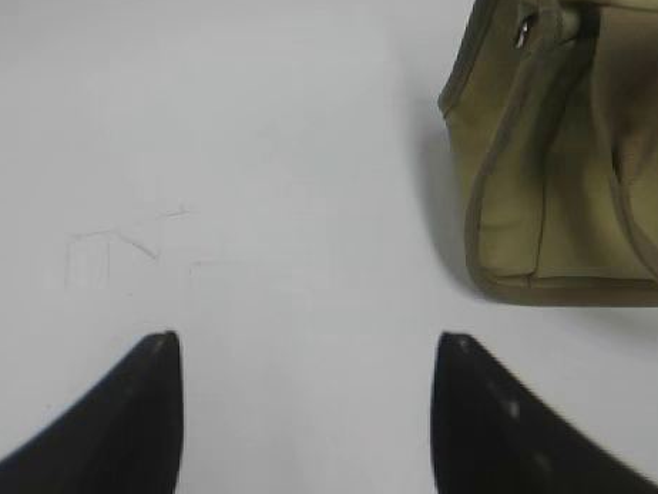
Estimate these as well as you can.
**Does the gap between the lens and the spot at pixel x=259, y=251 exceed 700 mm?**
No

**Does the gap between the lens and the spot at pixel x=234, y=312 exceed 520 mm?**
No

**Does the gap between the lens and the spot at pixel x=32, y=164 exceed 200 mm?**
Yes

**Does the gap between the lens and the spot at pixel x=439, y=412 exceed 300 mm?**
No

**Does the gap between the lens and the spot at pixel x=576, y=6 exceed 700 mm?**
No

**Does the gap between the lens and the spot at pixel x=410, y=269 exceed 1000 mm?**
No

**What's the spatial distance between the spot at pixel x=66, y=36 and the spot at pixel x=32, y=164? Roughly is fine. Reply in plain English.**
From the spot at pixel x=66, y=36 to the spot at pixel x=32, y=164 it is 136 mm.

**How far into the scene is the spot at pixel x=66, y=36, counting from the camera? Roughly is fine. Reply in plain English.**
The range from the camera to the spot at pixel x=66, y=36 is 548 mm.

